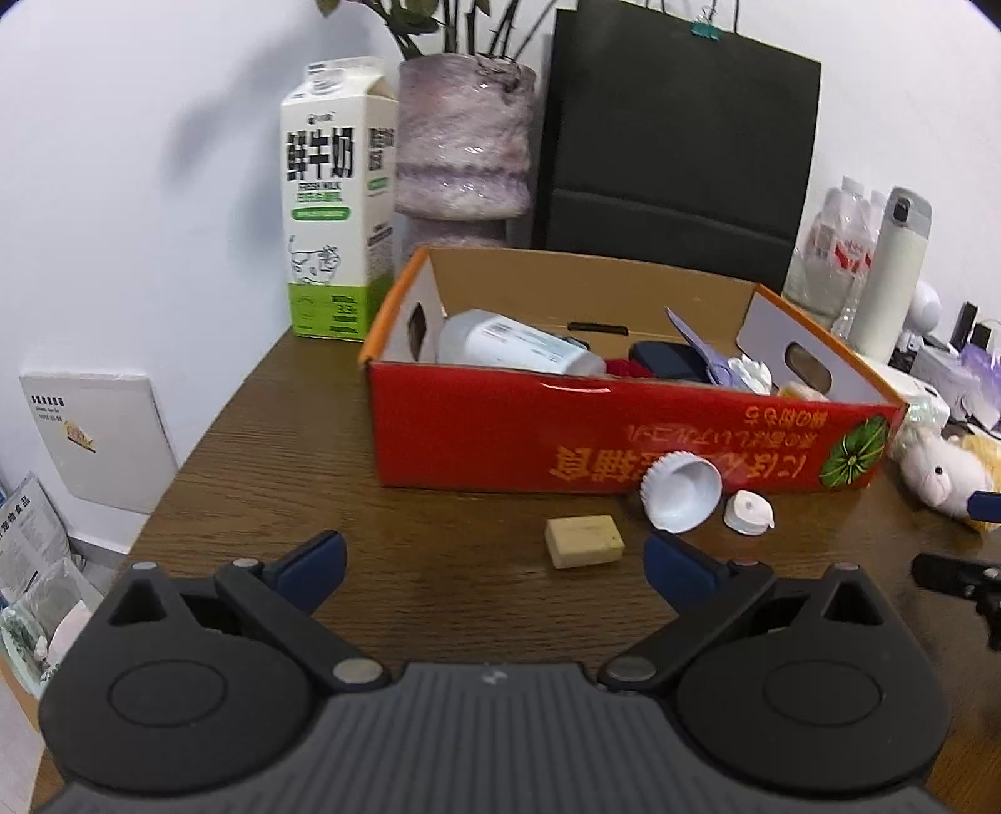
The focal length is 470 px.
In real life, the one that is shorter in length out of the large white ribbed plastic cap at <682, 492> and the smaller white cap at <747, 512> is the smaller white cap.
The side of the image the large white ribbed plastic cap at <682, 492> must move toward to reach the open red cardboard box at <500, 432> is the left.
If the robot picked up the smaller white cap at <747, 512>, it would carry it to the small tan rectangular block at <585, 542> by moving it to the left in the frame.
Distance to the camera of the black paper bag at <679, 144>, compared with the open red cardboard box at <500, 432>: farther.
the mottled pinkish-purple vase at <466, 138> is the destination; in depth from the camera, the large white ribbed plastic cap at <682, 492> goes farther
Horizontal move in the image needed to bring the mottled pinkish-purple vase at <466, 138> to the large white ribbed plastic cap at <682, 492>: right.
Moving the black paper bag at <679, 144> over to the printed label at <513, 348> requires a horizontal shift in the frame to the left.
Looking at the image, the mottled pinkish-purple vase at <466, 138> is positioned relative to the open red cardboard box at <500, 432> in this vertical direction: up.
